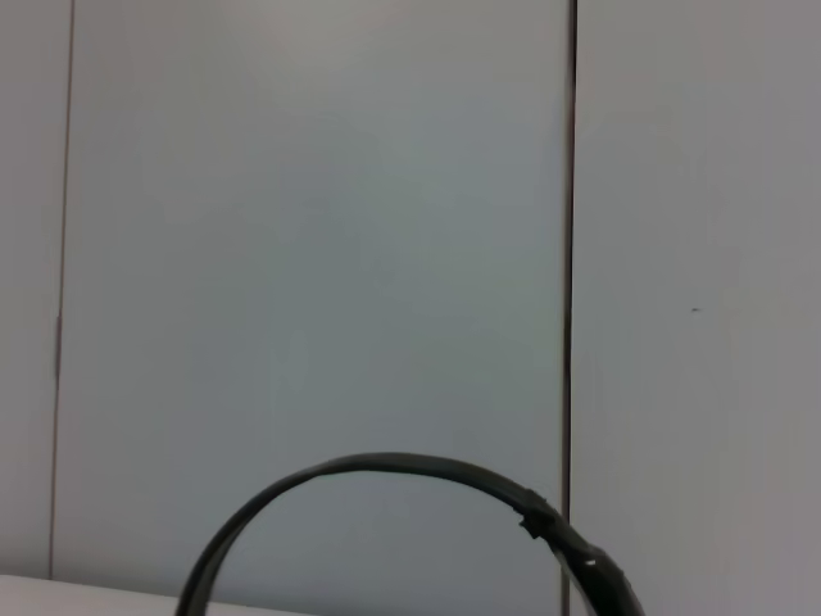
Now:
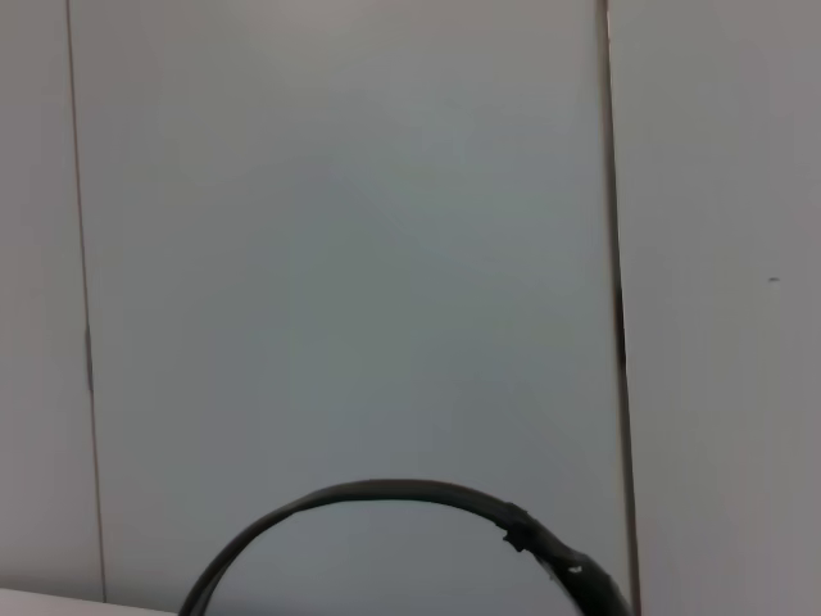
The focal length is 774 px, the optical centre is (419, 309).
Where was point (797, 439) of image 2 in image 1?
[707, 448]
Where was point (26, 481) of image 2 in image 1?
out of view
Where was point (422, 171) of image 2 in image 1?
[404, 198]
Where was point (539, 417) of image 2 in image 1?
[492, 420]
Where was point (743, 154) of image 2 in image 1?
[678, 210]
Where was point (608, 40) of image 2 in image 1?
[574, 105]
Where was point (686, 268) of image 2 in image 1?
[626, 300]
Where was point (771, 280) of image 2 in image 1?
[694, 314]
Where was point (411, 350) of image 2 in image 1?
[380, 356]
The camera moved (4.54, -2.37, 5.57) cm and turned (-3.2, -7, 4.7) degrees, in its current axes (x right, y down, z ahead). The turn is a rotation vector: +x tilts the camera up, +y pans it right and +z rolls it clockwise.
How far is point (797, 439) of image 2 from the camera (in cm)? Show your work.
Same point in image 1: (707, 448)
Lens distortion: small
With the camera's turn undone = (707, 448) rotated by (3.2, 7, -4.7) degrees = (827, 381)
Disparity in y = 381 - 439 = -58 px
Pixels from centre = 381 - 309 = 72 px
Depth = (focal length × move down - pixels from centre × move ahead) / disparity = (774 × (-2.37) - 72 × 5.57) / (-58) = (-1834.38 - 401.04) / (-58) = -2235.42 / (-58) = 38.5 cm
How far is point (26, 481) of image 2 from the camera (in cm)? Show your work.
Same point in image 1: out of view, so can't triangulate
Estimated depth ≈ 61.6 cm
